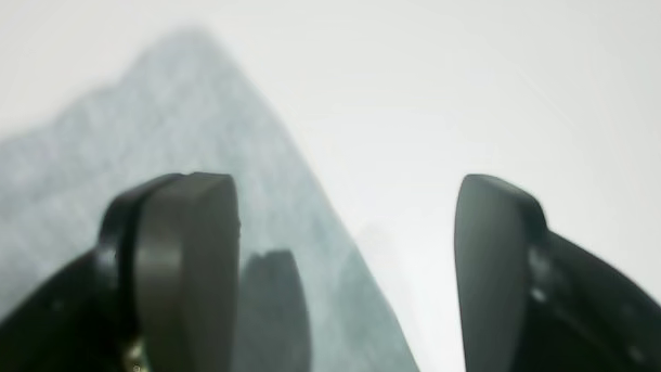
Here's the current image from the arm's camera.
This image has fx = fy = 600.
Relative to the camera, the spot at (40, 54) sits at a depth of 19.6 cm.
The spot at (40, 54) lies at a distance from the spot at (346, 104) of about 9.9 cm.
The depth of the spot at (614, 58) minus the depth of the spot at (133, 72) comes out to -3.0 cm.
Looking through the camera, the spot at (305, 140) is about 16.9 cm away.
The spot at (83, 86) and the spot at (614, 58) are 15.3 cm apart.
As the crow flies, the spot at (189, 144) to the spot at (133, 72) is 3.1 cm.
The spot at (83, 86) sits 18.9 cm from the camera.
